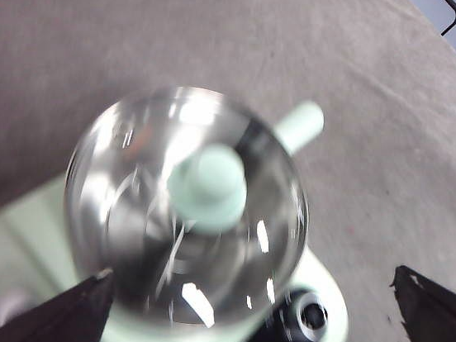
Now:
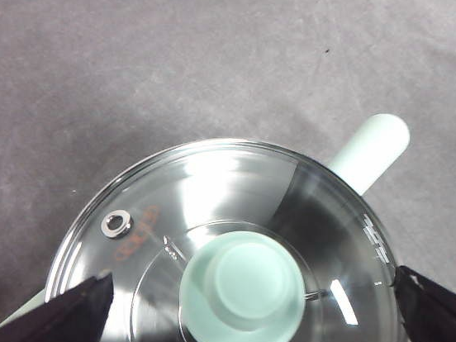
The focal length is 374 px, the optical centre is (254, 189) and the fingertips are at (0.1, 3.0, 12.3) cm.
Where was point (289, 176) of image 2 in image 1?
[242, 130]
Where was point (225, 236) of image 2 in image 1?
[203, 149]
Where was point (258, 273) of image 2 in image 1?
[223, 169]
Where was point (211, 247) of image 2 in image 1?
[191, 156]
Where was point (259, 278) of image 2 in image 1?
[223, 172]
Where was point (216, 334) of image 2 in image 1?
[188, 207]
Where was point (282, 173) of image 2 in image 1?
[237, 127]
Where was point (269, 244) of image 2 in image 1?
[230, 156]
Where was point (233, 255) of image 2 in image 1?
[209, 156]
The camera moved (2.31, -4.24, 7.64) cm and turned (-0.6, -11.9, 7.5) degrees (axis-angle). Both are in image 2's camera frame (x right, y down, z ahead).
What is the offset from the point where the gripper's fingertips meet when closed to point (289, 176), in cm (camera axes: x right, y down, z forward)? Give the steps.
In image 1: (242, 130)
Lens distortion: small
Corrected for the turn = (242, 130) rotated by (0.6, 11.9, -7.5) degrees = (312, 122)
Shift in y = 122 − 176 = -54 px
Pixels from centre = 122 − 189 = -67 px
Depth = (focal length × move down − pixels from centre × move ahead) ÷ shift = (374 × (-4.24) − (-67) × 7.64) ÷ (-54) = (-1585.76 − (-511.88)) ÷ (-54) = -1073.88 ÷ (-54) = 19.9 cm
Right of the camera = (x − centre x) × depth ÷ focal length = (289 − 254) × 19.9 ÷ 374 = 1.9 cm
Down from the camera = (y − centre y) × depth ÷ focal length = (176 − 189) × 19.9 ÷ 374 = -0.7 cm
Offset = (right, down, depth) − fingertips = (1.9, -0.7, 19.9) − (0.1, 3.0, 12.3) = (1.8, -3.7, 7.6) cm
Between the fingers? no
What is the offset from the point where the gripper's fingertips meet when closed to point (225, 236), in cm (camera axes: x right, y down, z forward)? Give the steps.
In image 1: (203, 149)
Lens distortion: small
Corrected for the turn = (203, 149) rotated by (0.6, 11.9, -7.5) degrees = (276, 147)
Shift in y = 147 − 236 = -89 px
Pixels from centre = 147 − 189 = -42 px
Depth = (focal length × move down − pixels from centre × move ahead) ÷ shift = (374 × (-4.24) − (-42) × 7.64) ÷ (-89) = (-1585.76 − (-320.88)) ÷ (-89) = -1264.88 ÷ (-89) = 14.2 cm
Right of the camera = (x − centre x) × depth ÷ focal length = (225 − 254) × 14.2 ÷ 374 = -1.1 cm
Down from the camera = (y − centre y) × depth ÷ focal length = (236 − 189) × 14.2 ÷ 374 = 1.8 cm
Offset = (right, down, depth) − fingertips = (-1.1, 1.8, 14.2) − (0.1, 3.0, 12.3) = (-1.2, -1.2, 1.9) cm
Between the fingers? no
